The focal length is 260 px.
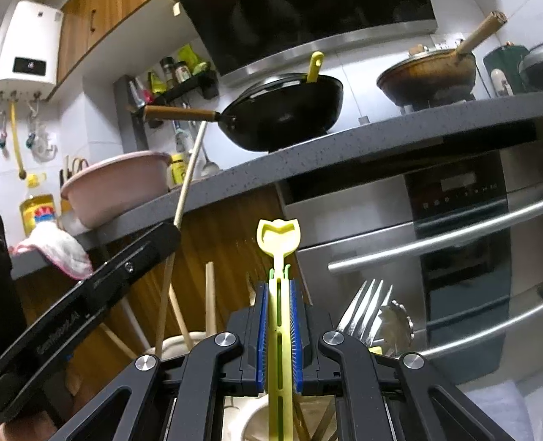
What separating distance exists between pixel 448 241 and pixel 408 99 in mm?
460

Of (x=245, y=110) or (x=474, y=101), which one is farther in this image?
(x=245, y=110)

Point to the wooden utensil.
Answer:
[188, 176]

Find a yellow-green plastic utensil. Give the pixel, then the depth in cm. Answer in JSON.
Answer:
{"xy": [280, 250], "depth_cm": 14.3}

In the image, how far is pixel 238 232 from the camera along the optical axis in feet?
1.49

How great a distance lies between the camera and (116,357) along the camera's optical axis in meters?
0.50

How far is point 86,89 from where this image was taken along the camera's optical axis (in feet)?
2.82

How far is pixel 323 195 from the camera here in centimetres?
40.4

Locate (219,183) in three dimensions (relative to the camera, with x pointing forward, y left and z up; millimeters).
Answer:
(414, 85, 60)

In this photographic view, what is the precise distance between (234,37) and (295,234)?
3.147 feet

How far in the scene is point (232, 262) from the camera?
1.536 ft

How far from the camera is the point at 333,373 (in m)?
0.07

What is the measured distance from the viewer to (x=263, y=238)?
0.490 ft

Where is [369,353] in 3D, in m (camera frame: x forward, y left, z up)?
(0.071, -0.031, -0.042)

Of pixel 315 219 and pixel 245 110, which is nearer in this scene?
pixel 315 219

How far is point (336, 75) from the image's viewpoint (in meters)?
0.86

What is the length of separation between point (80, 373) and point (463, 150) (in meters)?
0.89

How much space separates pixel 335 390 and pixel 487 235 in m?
0.44

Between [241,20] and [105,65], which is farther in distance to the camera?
[105,65]
